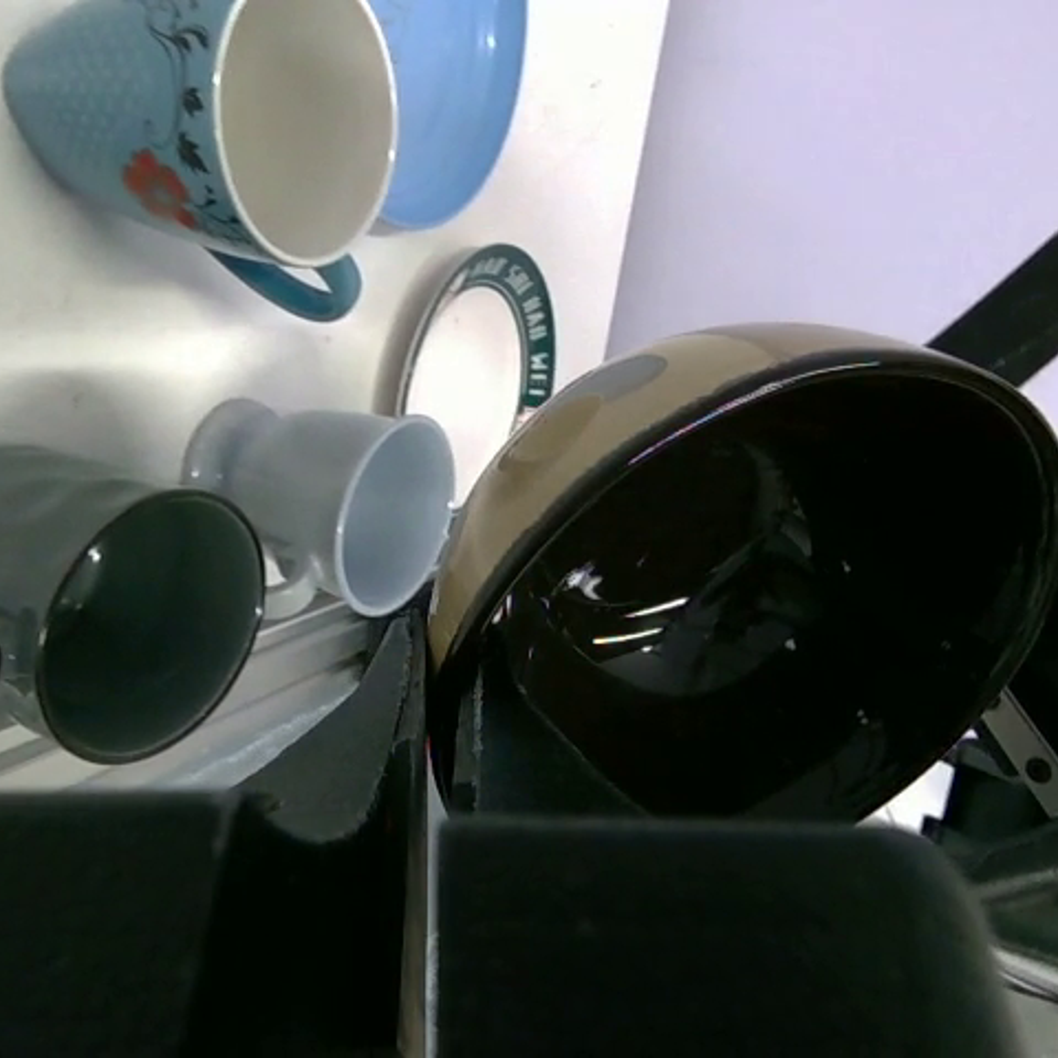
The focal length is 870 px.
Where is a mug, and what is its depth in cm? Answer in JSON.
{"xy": [76, 640], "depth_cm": 31.3}
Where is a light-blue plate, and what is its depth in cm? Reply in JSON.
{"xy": [457, 49], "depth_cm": 45.9}
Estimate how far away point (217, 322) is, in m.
0.371
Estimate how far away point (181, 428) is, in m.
0.370
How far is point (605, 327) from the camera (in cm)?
76.5
